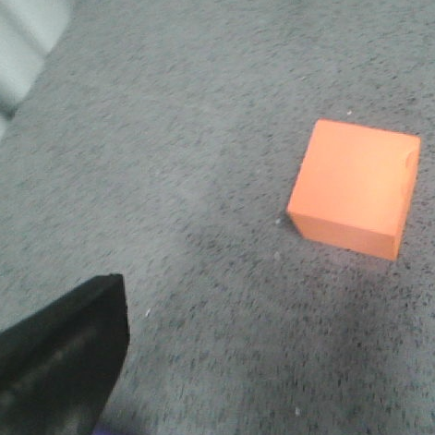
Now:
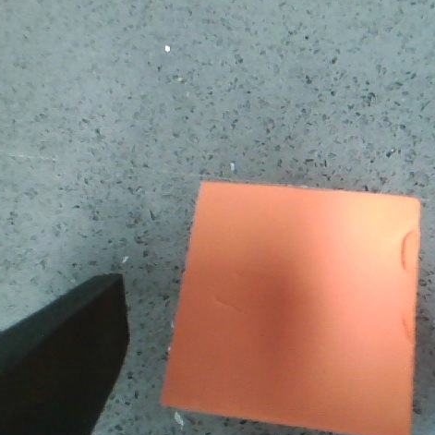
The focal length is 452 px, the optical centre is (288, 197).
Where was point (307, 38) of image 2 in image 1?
[380, 63]
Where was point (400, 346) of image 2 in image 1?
[398, 197]
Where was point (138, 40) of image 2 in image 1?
[281, 53]
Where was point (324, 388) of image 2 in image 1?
[361, 209]
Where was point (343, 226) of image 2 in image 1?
[381, 146]
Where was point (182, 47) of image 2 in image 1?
[306, 60]
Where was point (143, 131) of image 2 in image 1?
[277, 104]
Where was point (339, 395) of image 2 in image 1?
[367, 212]
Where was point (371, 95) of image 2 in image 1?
[413, 100]
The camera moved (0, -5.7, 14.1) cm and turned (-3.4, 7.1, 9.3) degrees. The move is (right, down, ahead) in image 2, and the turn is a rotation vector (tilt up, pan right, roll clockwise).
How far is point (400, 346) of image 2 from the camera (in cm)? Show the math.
Same point in image 1: (398, 197)
Lens distortion: small
Without the rotation = (398, 197) rotated by (3.4, -7.1, -9.3) degrees = (337, 158)
Disparity in y = 158 - 346 = -188 px
Pixels from centre = 158 - 197 = -39 px
Depth = (focal length * move down - pixels from centre * move ahead) / disparity = (452 * (-5.7) - (-39) * 14.1) / (-188) = (-2576.4 - (-549.9)) / (-188) = -2026.5 / (-188) = 10.8 cm
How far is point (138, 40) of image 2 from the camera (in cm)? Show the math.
Same point in image 1: (281, 53)
Lens distortion: small
Without the rotation = (281, 53) rotated by (3.4, -7.1, -9.3) degrees = (198, 29)
Disparity in x = 198 - 138 = 60 px
Pixels from centre = 198 - 288 = -90 px
Depth = (focal length * move right - pixels from centre * move ahead) / disparity = (452 * 0 - (-90) * 14.1) / 60 = (0 - (-1269)) / 60 = 1269 / 60 = 21.1 cm
